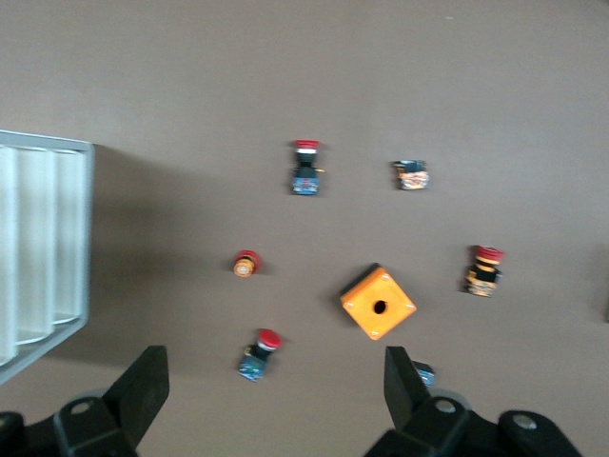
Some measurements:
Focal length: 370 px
Prompt: Compute the depth of the spot at (15, 192) in camera coordinates. Measure in inches. Leave out the unit.
Response: 16.3

Prompt: Find a red-capped push button and give the pixel.
Response: (259, 351)

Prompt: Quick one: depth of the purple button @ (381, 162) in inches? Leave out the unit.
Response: No purple button in view.

Prompt: what is distance of the spot at (301, 404) to the camera
Measure in inches. Leave out the unit.
Response: 24.5

